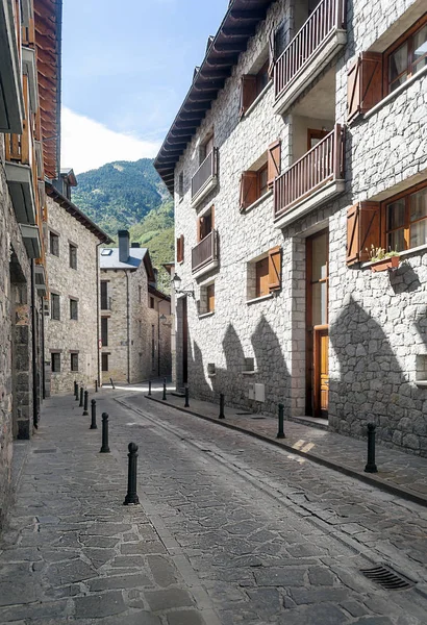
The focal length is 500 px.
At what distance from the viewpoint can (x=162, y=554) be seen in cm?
421

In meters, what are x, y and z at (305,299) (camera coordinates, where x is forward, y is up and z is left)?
(12.25, 0.32, -2.27)

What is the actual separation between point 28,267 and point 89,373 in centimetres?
1825

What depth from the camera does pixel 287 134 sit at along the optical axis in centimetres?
1241

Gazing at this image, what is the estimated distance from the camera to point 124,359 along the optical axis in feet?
118

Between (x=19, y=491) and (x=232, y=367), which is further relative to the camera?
(x=232, y=367)

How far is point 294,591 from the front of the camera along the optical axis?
359cm

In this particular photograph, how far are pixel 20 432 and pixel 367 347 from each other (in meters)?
6.91

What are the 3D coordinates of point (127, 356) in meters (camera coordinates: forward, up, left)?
(35.91, -3.20, 6.21)

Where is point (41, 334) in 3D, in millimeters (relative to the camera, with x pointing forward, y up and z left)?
(18766, -846, 6511)

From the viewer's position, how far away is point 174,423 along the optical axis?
12.8 m

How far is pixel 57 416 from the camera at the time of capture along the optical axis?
47.4ft

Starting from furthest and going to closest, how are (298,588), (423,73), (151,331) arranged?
1. (151,331)
2. (423,73)
3. (298,588)

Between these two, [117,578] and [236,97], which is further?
[236,97]

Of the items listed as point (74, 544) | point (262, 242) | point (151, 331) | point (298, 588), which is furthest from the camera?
point (151, 331)

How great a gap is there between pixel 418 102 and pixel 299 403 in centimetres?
708

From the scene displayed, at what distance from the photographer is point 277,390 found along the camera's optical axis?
12.9m

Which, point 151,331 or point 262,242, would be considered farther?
point 151,331

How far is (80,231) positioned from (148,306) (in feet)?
51.3

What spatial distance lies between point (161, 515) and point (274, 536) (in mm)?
1267

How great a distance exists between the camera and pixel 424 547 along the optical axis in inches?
173

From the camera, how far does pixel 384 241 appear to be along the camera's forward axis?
30.6 ft

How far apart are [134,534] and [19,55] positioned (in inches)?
198
